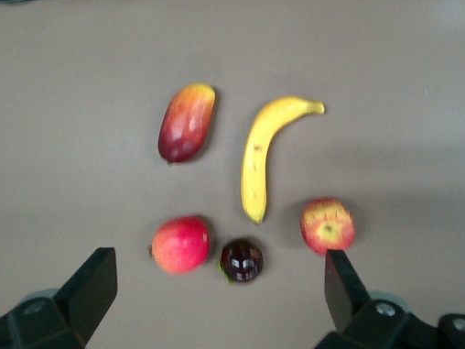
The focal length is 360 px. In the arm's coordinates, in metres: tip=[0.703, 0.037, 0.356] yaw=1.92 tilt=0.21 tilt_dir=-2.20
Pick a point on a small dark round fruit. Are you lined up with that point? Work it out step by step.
Small dark round fruit: at (243, 261)
Going straight down, the gripper lands at: (264, 197)
Error right in the image: about -0.029 m
Error up in the image: about -0.082 m
Image right, in the arm's axes = (cos(yaw), sin(yaw)) = (cos(1.92), sin(1.92)) = (-0.342, 0.940)
Image up, in the arm's axes = (-sin(yaw), cos(yaw)) = (-0.940, -0.342)
Move = error right * image right + error up * image up = -0.029 * (-0.342, 0.940) + (-0.082) * (-0.940, -0.342) = (0.087, 0.001) m
Target = tip + move = (0.703, 0.037) + (0.087, 0.001) = (0.790, 0.038) m
Distance to move = sqrt(0.087^2 + 0.001^2) = 0.087 m
Lined up (within 0.02 m)? 0.087 >= 0.02, so no
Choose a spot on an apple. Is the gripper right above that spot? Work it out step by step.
Apple: at (326, 221)
Going straight down, the gripper lands at: (264, 197)
Error right in the image: about 0.080 m
Error up in the image: about -0.027 m
Image right, in the arm's axes = (cos(yaw), sin(yaw)) = (cos(1.92), sin(1.92)) = (-0.342, 0.940)
Image up, in the arm's axes = (-sin(yaw), cos(yaw)) = (-0.940, -0.342)
Move = error right * image right + error up * image up = 0.080 * (-0.342, 0.940) + (-0.027) * (-0.940, -0.342) = (-0.002, 0.084) m
Target = tip + move = (0.703, 0.037) + (-0.002, 0.084) = (0.701, 0.121) m
Distance to move = sqrt((-0.002)^2 + 0.084^2) = 0.084 m
Lined up (within 0.02 m)? 0.084 >= 0.02, so no
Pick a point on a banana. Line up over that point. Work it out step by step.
Banana: at (281, 111)
Going straight down, the gripper lands at: (264, 197)
Error right in the image: about 0.027 m
Error up in the image: about 0.119 m
Image right, in the arm's axes = (cos(yaw), sin(yaw)) = (cos(1.92), sin(1.92)) = (-0.342, 0.940)
Image up, in the arm's axes = (-sin(yaw), cos(yaw)) = (-0.940, -0.342)
Move = error right * image right + error up * image up = 0.027 * (-0.342, 0.940) + 0.119 * (-0.940, -0.342) = (-0.121, -0.015) m
Target = tip + move = (0.703, 0.037) + (-0.121, -0.015) = (0.582, 0.022) m
Distance to move = sqrt((-0.121)^2 + (-0.015)^2) = 0.122 m
Already lined up (within 0.02 m)? 0.122 >= 0.02, so no
